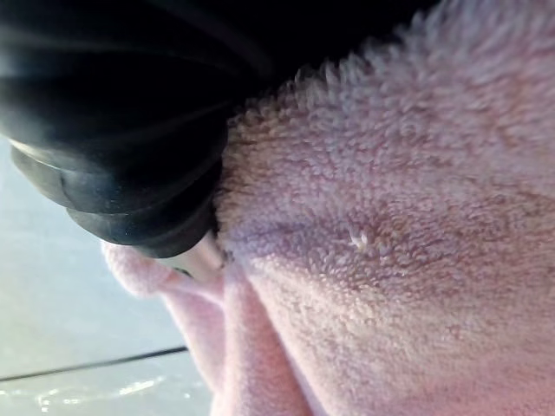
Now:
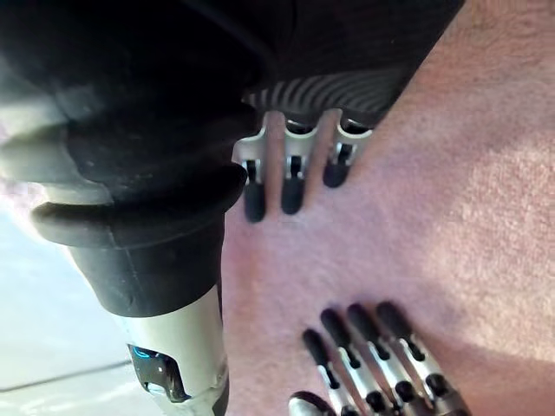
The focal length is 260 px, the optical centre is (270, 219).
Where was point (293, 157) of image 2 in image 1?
moved
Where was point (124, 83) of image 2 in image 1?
on the gripper
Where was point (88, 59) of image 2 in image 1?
on the gripper
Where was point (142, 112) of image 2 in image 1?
on the gripper
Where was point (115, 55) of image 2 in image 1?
on the gripper
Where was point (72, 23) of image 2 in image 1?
on the gripper
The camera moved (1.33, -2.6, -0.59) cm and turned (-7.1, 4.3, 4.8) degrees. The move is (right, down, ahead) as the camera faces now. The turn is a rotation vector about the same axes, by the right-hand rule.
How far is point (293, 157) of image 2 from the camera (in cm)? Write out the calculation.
Match in image 1: it moved, so can't triangulate
Depth ~ 15.7 cm
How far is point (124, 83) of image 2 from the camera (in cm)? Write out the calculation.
Match in image 1: it moves with the camera, so can't triangulate
Depth ~ 4.2 cm
